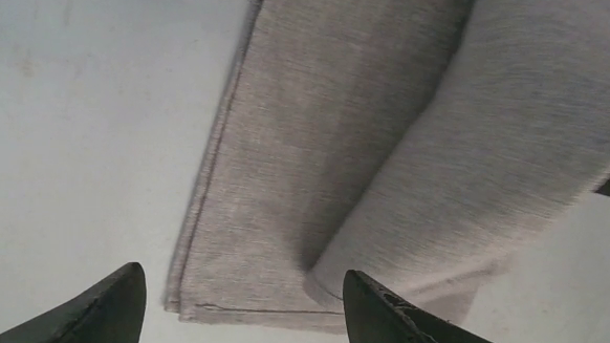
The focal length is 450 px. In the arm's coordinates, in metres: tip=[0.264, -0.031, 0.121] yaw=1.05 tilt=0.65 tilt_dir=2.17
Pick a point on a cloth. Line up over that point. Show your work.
Cloth: at (395, 163)
Where the gripper would land: (178, 198)
Offset right in the image: about 0.123 m
Offset up in the image: about 0.017 m
Image right, in the arm's axes = (cos(yaw), sin(yaw)) = (cos(1.05), sin(1.05)) = (0.498, 0.867)
Image up, in the arm's axes = (-sin(yaw), cos(yaw)) = (-0.867, 0.498)
Move = offset right * image right + offset up * image up = 0.123 * (0.498, 0.867) + 0.017 * (-0.867, 0.498) = (0.047, 0.115) m
Target = tip + move = (0.264, -0.031) + (0.047, 0.115) = (0.311, 0.084) m
Distance to move = sqrt(0.047^2 + 0.115^2) = 0.124 m
Lined up before moving (within 0.02 m)? 0.124 >= 0.02, so no
